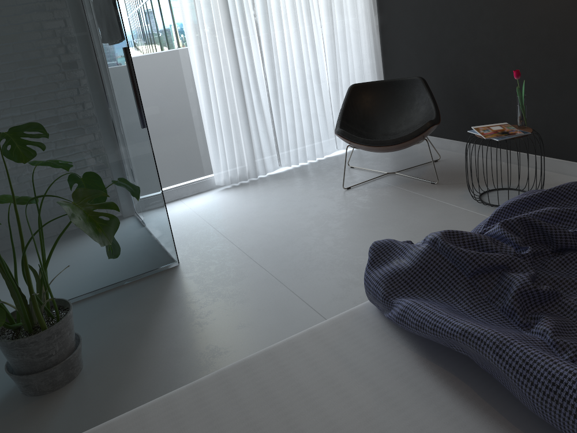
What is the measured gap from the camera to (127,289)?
2.86 m

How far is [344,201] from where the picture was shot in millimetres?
3592

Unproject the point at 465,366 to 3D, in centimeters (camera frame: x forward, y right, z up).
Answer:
(126, 43, -36)

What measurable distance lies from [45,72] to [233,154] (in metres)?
1.94

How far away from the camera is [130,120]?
2.70m

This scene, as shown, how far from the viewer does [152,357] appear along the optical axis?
2248 mm

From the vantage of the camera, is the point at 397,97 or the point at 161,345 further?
the point at 397,97

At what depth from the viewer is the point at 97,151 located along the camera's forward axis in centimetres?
266

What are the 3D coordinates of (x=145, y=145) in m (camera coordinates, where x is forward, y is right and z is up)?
(2.77, -0.79, 0.39)

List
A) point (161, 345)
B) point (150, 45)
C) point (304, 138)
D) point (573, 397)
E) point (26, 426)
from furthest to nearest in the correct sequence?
point (304, 138) > point (150, 45) > point (161, 345) > point (26, 426) > point (573, 397)

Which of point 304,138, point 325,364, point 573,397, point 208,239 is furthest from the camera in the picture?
point 304,138

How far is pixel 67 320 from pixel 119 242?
30.9 inches

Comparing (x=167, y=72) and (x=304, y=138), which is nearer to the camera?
(x=167, y=72)

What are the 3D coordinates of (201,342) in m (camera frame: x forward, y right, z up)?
(2.29, -0.38, -0.55)

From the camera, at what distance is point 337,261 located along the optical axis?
279cm

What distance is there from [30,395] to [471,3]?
363cm

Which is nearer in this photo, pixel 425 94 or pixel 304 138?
pixel 425 94

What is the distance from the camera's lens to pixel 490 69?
3677 mm

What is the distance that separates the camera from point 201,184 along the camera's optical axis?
4266 mm

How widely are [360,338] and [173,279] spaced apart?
1686 millimetres

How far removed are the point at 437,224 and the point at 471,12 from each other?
1738mm

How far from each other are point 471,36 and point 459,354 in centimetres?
310

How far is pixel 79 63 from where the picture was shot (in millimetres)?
2504
